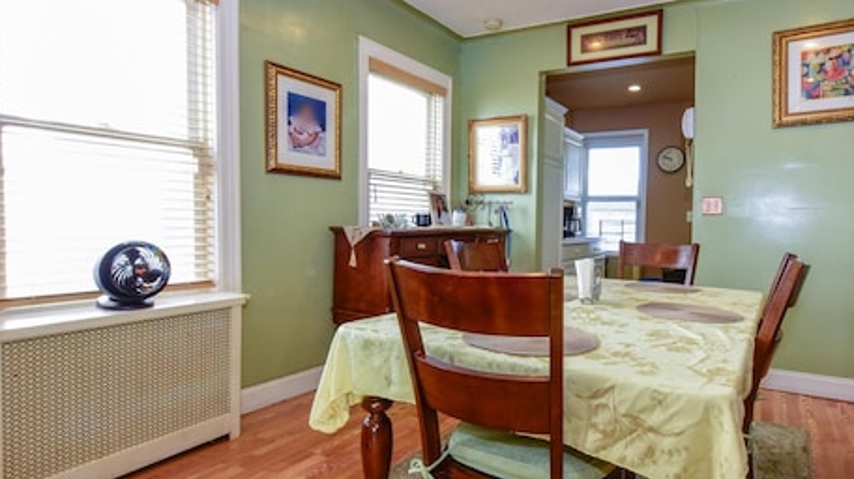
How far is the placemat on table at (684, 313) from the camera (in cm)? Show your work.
Opposite edges: (637, 307), (742, 319)
Actual span: about 33.5 cm
Apparent span = sqrt((742 - 637)^2 + (319 - 307)^2) = 106 px
Focal length: about 520 px
Distance from the camera = focal length * actual span / apparent span = 520 * 33.5 / 106 = 164.3 cm
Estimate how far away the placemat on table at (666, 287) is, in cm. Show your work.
Opposite edges: (624, 284), (698, 290)
Actual span: about 31.5 cm
Apparent span = sqrt((698 - 624)^2 + (290 - 284)^2) = 74 px
Distance from the camera = focal length * actual span / apparent span = 520 * 31.5 / 74 = 221.4 cm
